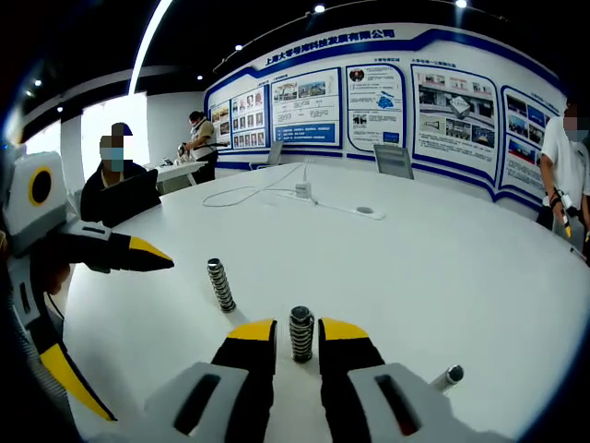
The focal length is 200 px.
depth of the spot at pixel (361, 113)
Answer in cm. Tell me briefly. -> The camera is separated from the spot at pixel (361, 113) by 179.9 cm.
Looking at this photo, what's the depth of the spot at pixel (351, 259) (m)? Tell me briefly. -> From the viewpoint of this photo, the spot at pixel (351, 259) is 0.250 m away.
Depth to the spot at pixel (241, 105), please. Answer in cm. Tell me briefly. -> In camera coordinates, the spot at pixel (241, 105) has a depth of 289.4 cm.
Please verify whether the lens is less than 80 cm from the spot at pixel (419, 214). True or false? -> True.
